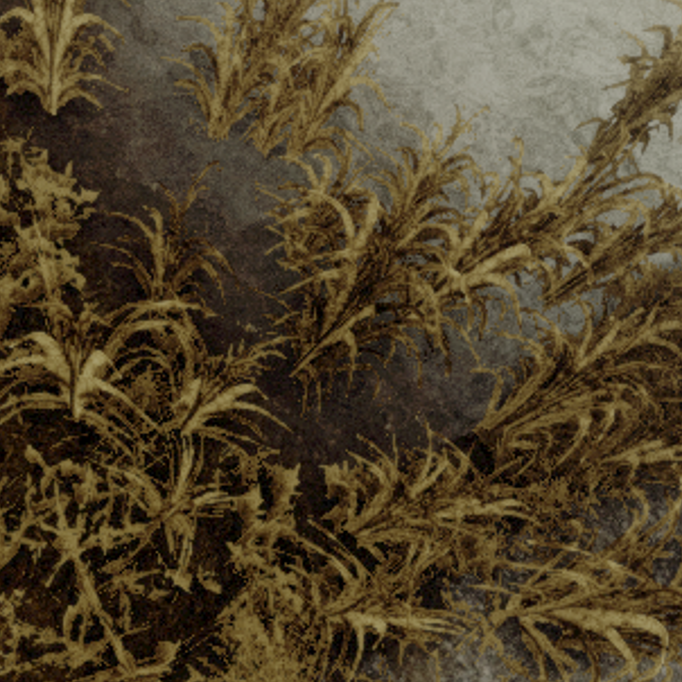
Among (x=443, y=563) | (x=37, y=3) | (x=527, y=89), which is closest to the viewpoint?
(x=37, y=3)

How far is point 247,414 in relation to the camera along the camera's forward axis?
490 centimetres

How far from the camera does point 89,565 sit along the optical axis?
14.2 feet

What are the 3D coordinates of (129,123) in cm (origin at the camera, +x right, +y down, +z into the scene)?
(-164, -170, 533)

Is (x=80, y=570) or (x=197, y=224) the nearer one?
(x=80, y=570)

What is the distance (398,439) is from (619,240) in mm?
2082

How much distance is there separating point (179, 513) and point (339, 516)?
3.92ft

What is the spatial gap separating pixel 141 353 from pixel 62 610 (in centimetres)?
153

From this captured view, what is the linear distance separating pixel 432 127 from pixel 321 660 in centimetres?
432

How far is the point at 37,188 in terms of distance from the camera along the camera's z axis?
4597 mm

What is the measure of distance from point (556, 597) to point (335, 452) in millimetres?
1599

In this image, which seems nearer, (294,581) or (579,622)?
(579,622)

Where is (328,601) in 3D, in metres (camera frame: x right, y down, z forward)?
(-0.09, 1.44, 4.41)

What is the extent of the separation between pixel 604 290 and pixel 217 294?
11.1 ft

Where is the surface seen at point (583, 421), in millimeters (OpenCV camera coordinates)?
(1329, 403, 4177)

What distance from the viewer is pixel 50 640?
377cm

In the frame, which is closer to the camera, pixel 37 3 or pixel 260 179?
pixel 37 3

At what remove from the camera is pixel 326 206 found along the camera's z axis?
4.48m

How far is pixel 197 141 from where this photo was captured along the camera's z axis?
5.48 m

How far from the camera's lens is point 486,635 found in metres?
4.33

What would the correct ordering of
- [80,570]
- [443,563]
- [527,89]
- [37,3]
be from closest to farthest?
1. [80,570]
2. [37,3]
3. [443,563]
4. [527,89]

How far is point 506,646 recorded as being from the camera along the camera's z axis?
4444 mm

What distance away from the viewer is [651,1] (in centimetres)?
820
